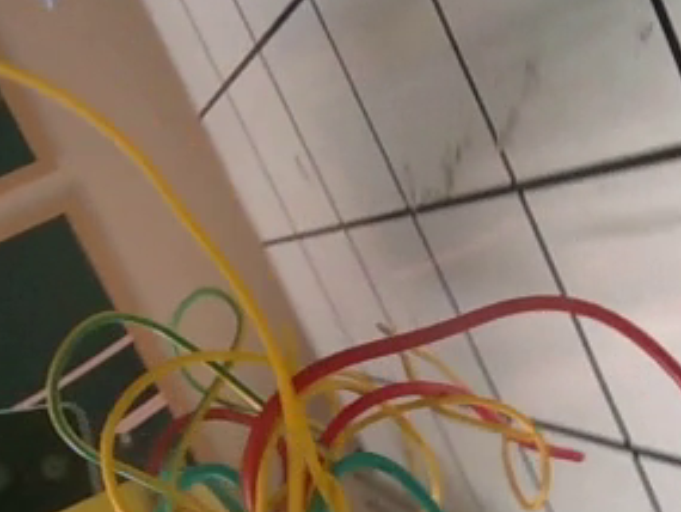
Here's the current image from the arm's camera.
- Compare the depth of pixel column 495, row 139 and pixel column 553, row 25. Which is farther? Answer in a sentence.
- Of pixel column 495, row 139 and pixel column 553, row 25, the more remote from the camera is pixel column 495, row 139.
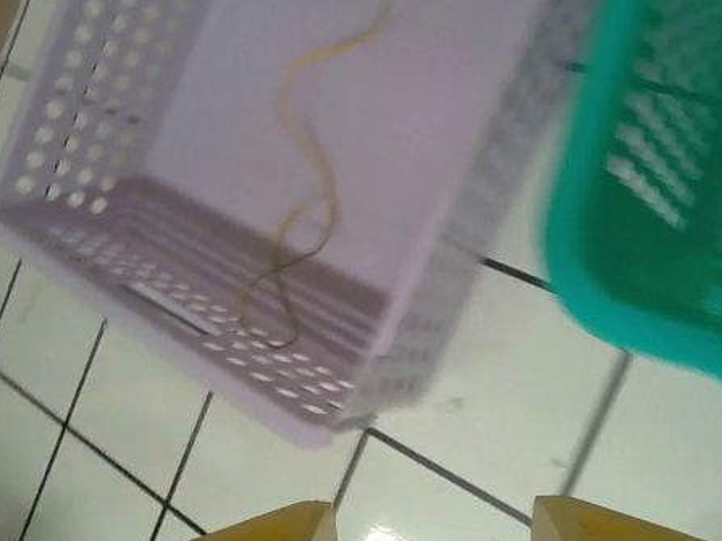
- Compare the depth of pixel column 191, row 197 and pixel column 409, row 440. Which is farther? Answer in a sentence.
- Of pixel column 191, row 197 and pixel column 409, row 440, the more remote from the camera is pixel column 191, row 197.
